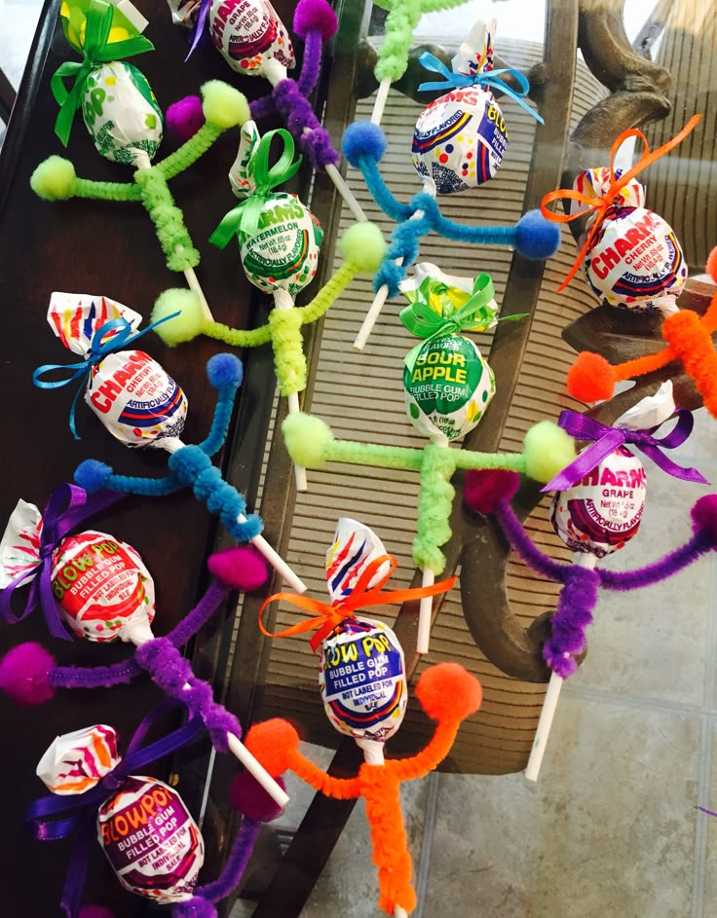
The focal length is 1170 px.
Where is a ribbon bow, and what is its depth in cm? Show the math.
Pixel: (349, 602)
Edges: (259, 629), (454, 578)
Size in pixels = √((454 − 259)² + (629 − 578)²) = 202 px
Real size ≈ 6.5 cm
Depth = focal length × real size ÷ size in pixels = 1170 × 6.5 ÷ 202 = 37.6 cm
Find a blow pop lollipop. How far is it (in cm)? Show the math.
Pixel: (150, 413)
Edges: (54, 296), (302, 591)
Size in pixels = √((302 − 54)² + (591 − 296)²) = 385 px
Real size ≈ 12.9 cm
Depth = focal length × real size ÷ size in pixels = 1170 × 12.9 ÷ 385 = 39.2 cm
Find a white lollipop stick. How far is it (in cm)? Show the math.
Pixel: (550, 700)
Edges: (531, 780), (587, 554)
Size in pixels = √((587 − 531)² + (780 − 554)²) = 233 px
Real size ≈ 7.6 cm
Depth = focal length × real size ÷ size in pixels = 1170 × 7.6 ÷ 233 = 38.2 cm
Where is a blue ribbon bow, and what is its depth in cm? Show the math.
Pixel: (477, 81)
Edges: (418, 61), (544, 121)
Size in pixels = √((544 − 418)² + (121 − 61)²) = 140 px
Real size ≈ 4.8 cm
Depth = focal length × real size ÷ size in pixels = 1170 × 4.8 ÷ 140 = 40.1 cm
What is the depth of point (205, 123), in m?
0.421
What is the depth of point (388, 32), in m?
0.418
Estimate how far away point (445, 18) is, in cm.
43.4
